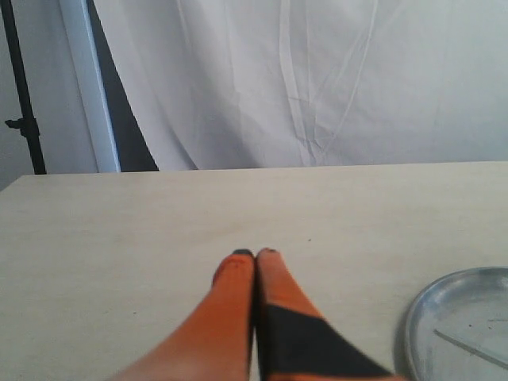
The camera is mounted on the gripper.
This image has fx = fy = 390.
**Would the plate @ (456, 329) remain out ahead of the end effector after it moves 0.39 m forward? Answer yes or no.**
no

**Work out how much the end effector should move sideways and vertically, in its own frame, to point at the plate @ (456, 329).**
right by 16.8 cm; down by 16.7 cm

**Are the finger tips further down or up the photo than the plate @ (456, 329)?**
up

